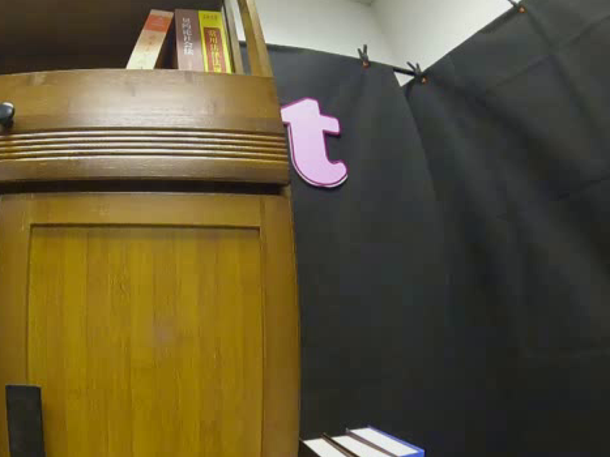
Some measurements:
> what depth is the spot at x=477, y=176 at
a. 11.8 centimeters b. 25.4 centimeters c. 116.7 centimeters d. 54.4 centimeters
c. 116.7 centimeters
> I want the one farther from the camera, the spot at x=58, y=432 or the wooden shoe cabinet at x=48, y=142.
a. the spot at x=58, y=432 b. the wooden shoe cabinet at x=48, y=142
b. the wooden shoe cabinet at x=48, y=142
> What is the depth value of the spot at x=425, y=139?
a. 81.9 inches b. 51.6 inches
b. 51.6 inches
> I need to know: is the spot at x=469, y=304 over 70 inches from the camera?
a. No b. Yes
a. No
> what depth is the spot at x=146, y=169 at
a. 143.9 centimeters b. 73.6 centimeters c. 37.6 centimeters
c. 37.6 centimeters
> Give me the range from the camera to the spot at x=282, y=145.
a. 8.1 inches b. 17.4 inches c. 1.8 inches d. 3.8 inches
b. 17.4 inches
